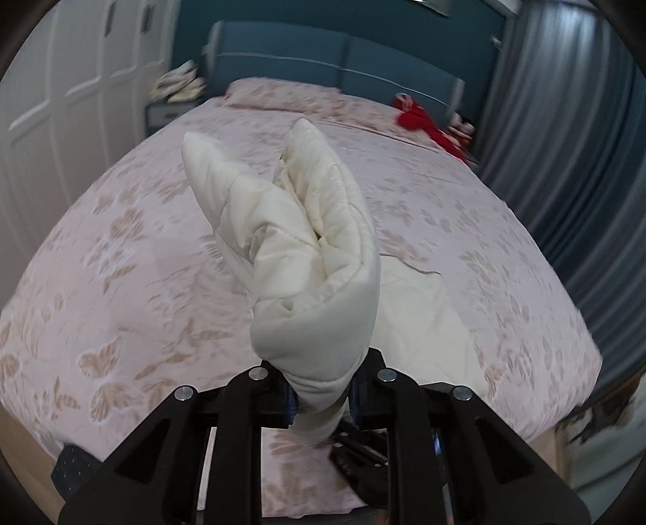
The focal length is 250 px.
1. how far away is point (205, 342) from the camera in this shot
30.4 cm
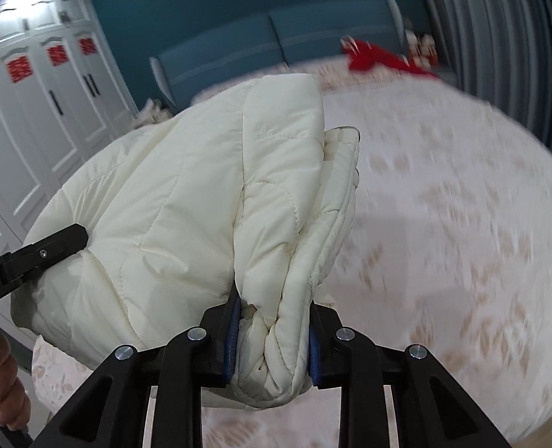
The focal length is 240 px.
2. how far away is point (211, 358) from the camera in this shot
6.8 cm
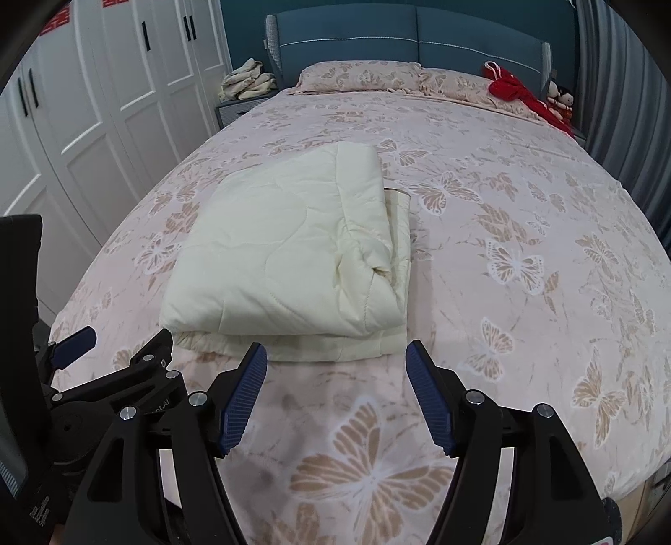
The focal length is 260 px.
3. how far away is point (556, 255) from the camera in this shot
32.6 cm
